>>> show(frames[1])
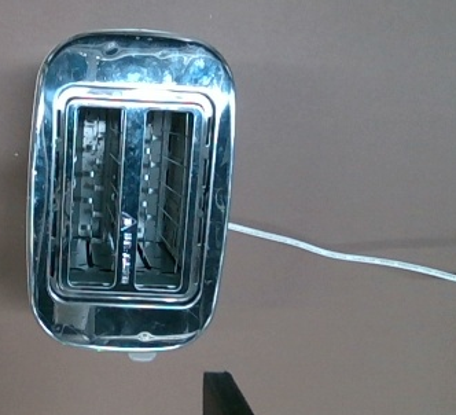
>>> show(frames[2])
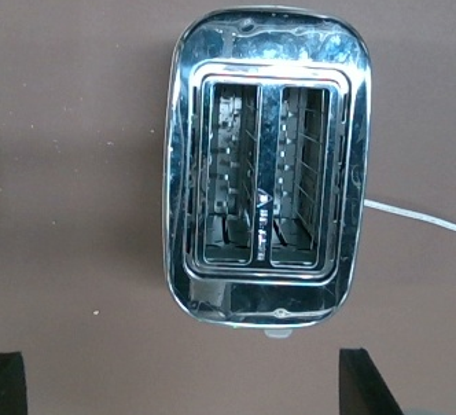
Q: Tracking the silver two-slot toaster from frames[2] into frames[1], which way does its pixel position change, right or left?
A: Left
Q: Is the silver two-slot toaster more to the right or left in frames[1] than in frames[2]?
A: Left
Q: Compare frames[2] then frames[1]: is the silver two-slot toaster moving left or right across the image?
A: Left
